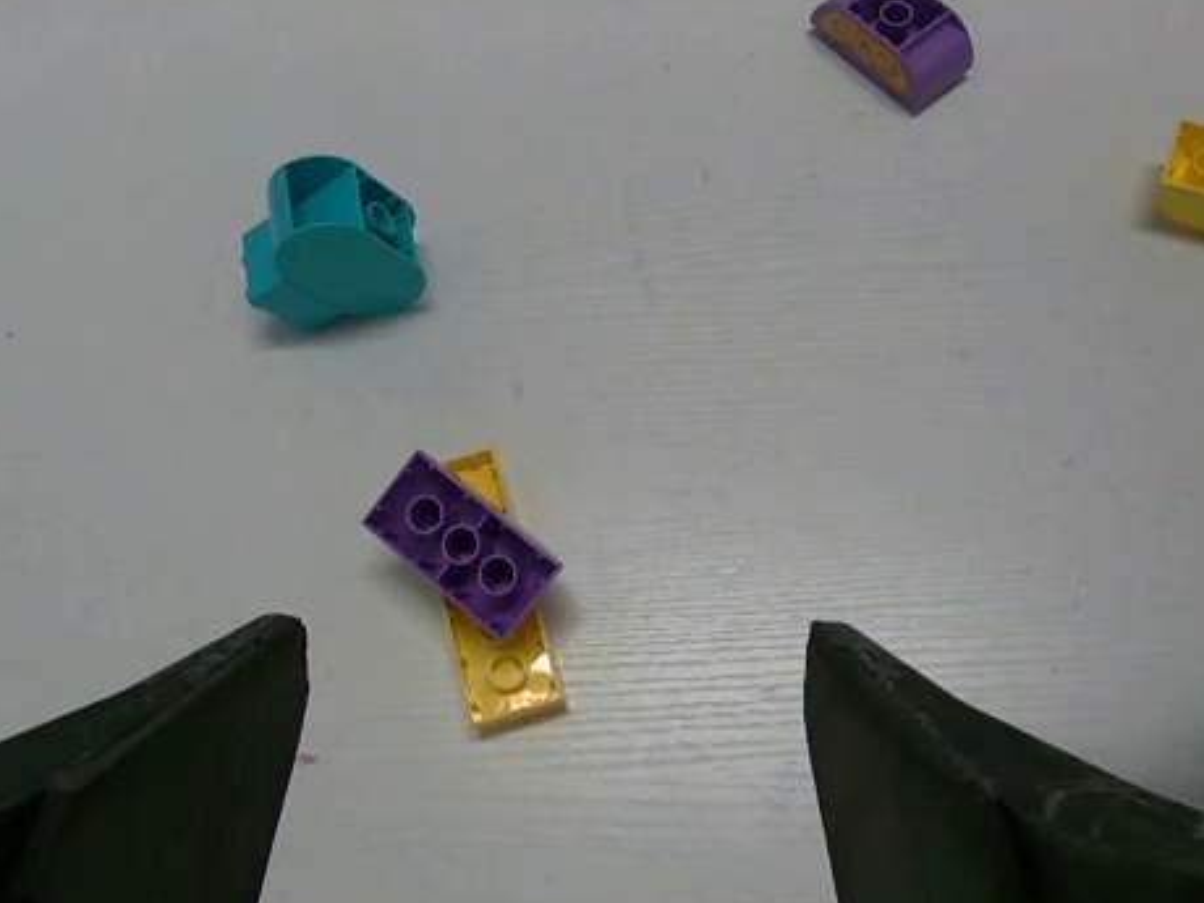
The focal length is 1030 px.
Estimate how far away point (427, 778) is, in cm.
34.4
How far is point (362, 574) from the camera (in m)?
0.372
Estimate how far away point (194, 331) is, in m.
0.416
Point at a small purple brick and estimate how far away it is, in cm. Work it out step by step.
Position in the image: (430, 519)
Edges: (392, 483), (535, 606)
Apparent size = sqrt((535 - 392)^2 + (606 - 483)^2) = 189 px
Actual size ≈ 6.4 cm
Distance = focal length * actual size / apparent size = 1030 * 6.4 / 189 = 34.9 cm
